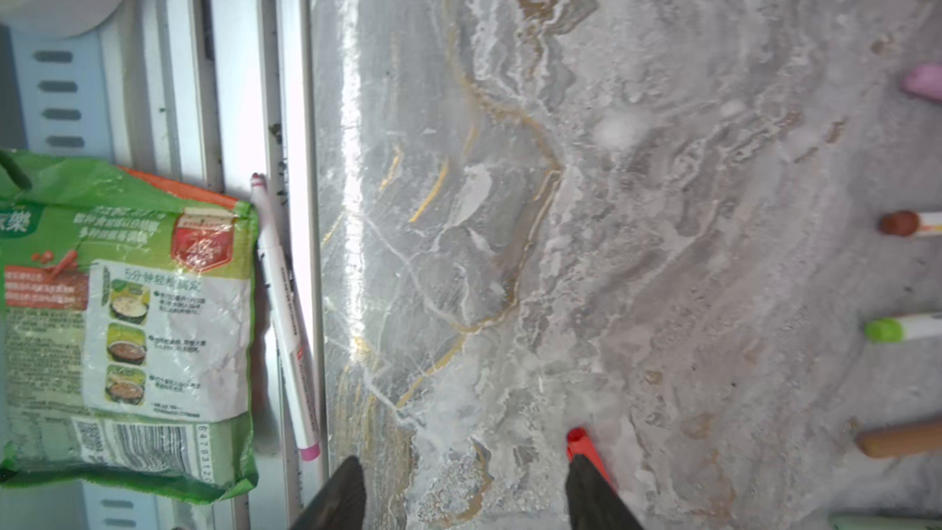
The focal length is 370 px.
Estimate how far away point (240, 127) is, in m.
0.167
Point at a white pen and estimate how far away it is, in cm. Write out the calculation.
Position in the image: (275, 265)
Edges: (257, 174), (314, 459)
Apparent size = √((314 − 257)² + (459 − 174)²) = 291 px
Physical size ≈ 13.0 cm
Depth = focal length × physical size ÷ apparent size = 370 × 13.0 ÷ 291 = 16.5 cm
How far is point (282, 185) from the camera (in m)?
0.177
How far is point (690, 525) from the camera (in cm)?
19.5
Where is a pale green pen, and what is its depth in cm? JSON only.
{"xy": [853, 526], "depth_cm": 18.4}
